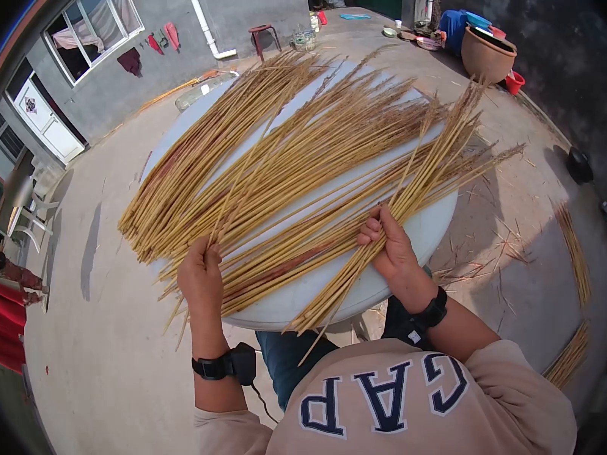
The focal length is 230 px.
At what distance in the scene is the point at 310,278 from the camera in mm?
400

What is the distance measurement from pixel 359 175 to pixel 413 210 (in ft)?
0.440

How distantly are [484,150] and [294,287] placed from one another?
570 mm

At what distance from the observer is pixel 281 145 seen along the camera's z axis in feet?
1.700

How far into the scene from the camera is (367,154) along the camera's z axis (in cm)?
45.9

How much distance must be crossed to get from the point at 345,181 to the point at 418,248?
0.623 ft

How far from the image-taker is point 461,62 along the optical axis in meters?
1.902

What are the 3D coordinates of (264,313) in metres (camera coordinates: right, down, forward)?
(-0.070, 0.153, 0.392)

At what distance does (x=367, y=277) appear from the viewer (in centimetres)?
37.8

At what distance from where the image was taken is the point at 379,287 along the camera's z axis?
371 millimetres

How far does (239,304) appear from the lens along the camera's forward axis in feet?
1.266

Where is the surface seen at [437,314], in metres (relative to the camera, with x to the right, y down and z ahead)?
(0.207, 0.137, 0.300)

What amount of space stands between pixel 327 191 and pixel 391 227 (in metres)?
0.153

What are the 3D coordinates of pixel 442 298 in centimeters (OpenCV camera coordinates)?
(21.8, 11.3, 30.7)

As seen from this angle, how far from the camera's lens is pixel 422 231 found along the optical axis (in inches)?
15.25

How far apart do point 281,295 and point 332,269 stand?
10.1 centimetres

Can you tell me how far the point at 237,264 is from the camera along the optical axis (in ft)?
1.366

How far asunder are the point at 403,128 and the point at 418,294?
375 mm
